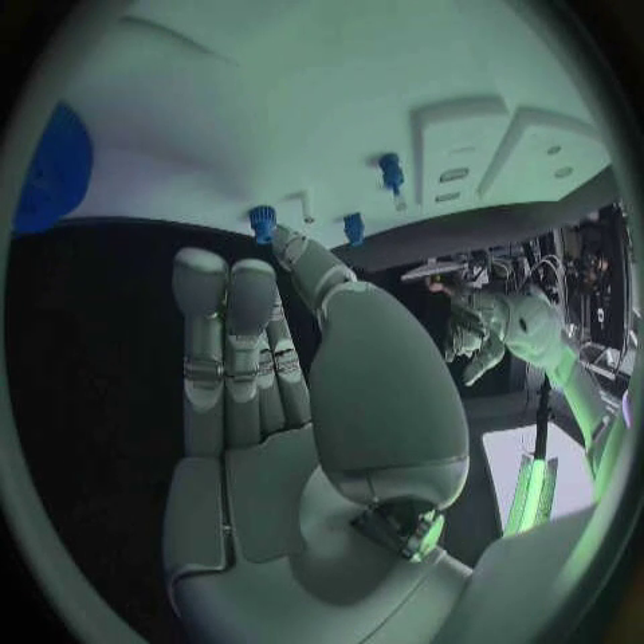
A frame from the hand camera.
Query: Point (x=282, y=203) — depth?
Result: Roughly 12.9 cm.
Query: Point (x=185, y=220) — depth?
Result: Roughly 10.5 cm.
Query: Point (x=358, y=235) — depth?
Result: Roughly 17.6 cm.
Query: Point (x=411, y=149) — depth?
Result: Roughly 8.3 cm.
Query: Point (x=353, y=175) — depth?
Result: Roughly 10.9 cm.
